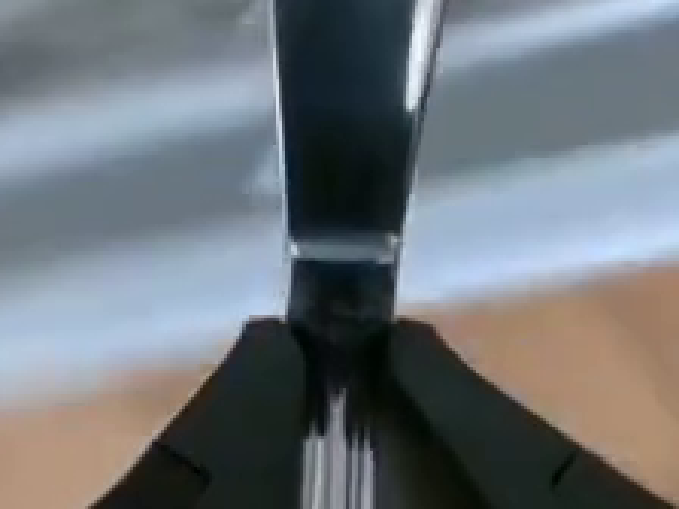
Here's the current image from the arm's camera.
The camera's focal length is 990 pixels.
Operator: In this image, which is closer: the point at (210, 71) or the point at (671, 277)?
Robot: point at (210, 71)
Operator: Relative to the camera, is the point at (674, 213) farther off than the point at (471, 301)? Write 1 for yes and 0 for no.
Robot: 0
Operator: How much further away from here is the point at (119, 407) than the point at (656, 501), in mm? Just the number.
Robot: 257
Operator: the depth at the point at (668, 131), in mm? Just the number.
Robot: 289
